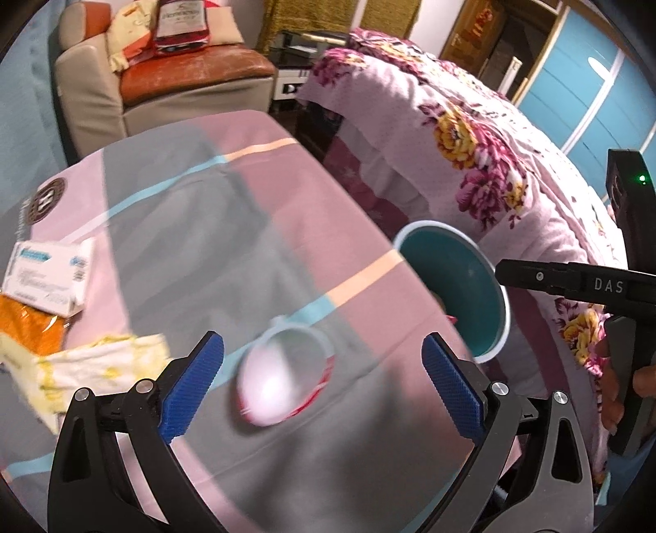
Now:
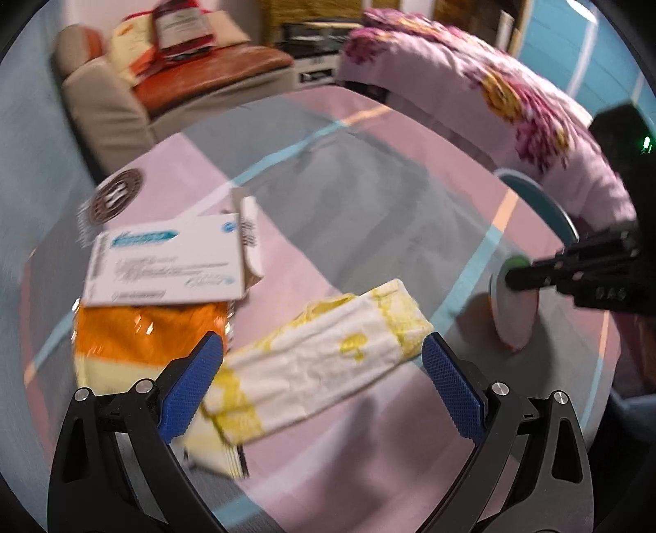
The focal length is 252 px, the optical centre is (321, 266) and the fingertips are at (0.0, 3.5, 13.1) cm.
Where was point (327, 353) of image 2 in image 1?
[97, 374]
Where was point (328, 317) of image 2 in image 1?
[101, 349]
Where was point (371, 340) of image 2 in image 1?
[122, 376]
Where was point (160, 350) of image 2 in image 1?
[30, 336]
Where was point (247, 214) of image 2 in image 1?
[82, 254]
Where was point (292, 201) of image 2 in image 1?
[127, 243]
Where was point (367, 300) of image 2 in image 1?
[126, 346]
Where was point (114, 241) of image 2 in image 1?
[21, 251]
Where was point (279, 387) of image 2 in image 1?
[72, 384]
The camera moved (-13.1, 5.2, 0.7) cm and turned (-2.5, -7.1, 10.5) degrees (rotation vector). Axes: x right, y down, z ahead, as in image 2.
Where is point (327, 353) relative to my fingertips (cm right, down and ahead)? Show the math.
Match in image 1: (97, 374)
Lens distortion: too large to triangulate
Depth ≈ 12.7 cm
Right of the camera ≈ 0.3 cm
Down from the camera ≈ 4.6 cm
From the fingertips = (right, down, depth) - fingertips = (0.3, 4.6, 12.7) - (0.0, 3.5, 13.1) = (0.3, 1.1, -0.4) cm
Would the fingertips close on that exact spot? yes
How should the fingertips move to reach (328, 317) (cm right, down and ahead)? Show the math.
Match in image 1: (101, 349)
Lens distortion: too large to triangulate
Depth ≈ 13.4 cm
Right of the camera = (x - centre x) × depth / focal length = (328 - 321) × 13.4 / 252 = 0.4 cm
Down from the camera = (y - centre y) × depth / focal length = (317 - 266) × 13.4 / 252 = 2.7 cm
From the fingertips = (right, down, depth) - fingertips = (0.4, 2.7, 13.4) - (0.0, 3.5, 13.1) = (0.4, -0.8, 0.3) cm
Would the fingertips close on that exact spot? maybe
